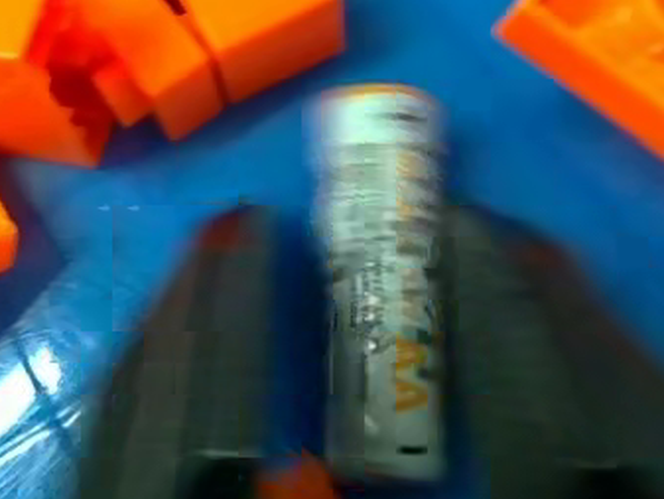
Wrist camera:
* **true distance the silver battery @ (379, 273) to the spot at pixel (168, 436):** 3.8 cm.
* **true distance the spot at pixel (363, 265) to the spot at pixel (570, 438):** 3.6 cm.
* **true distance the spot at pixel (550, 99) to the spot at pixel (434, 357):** 4.3 cm.
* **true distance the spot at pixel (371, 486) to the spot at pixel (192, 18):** 6.3 cm.
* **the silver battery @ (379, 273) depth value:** 9.6 cm.
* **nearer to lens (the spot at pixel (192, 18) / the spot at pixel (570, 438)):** The spot at pixel (570, 438).
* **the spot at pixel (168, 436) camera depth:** 6.6 cm.
